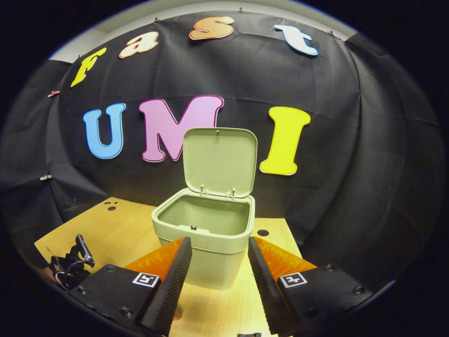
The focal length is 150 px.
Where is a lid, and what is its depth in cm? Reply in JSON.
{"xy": [220, 161], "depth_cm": 37.8}
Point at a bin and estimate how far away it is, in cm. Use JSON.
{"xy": [201, 236], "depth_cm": 23.0}
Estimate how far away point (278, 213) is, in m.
0.677
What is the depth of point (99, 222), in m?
0.551
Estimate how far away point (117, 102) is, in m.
0.489
